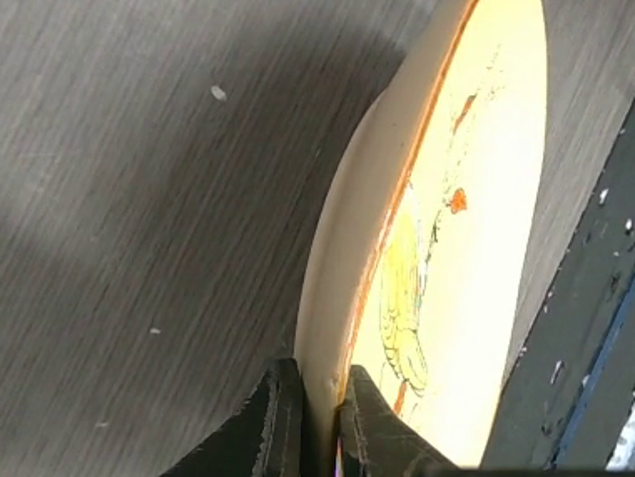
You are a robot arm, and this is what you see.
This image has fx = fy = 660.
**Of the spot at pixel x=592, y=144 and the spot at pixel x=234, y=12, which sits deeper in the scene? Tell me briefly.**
Looks like the spot at pixel x=592, y=144.

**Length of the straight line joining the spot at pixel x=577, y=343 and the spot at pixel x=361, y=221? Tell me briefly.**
roughly 25.9cm

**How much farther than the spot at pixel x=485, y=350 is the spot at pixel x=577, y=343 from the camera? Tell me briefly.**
Roughly 10.0cm.

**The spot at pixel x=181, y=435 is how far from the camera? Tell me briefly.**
It's roughly 22.5cm from the lens.

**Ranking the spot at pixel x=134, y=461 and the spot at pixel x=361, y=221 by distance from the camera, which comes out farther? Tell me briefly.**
The more distant is the spot at pixel x=134, y=461.

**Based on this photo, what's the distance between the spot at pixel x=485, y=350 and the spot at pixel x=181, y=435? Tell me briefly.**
About 11.3cm apart.

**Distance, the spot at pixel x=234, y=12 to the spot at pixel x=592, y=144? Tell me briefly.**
Roughly 19.3cm in a straight line.

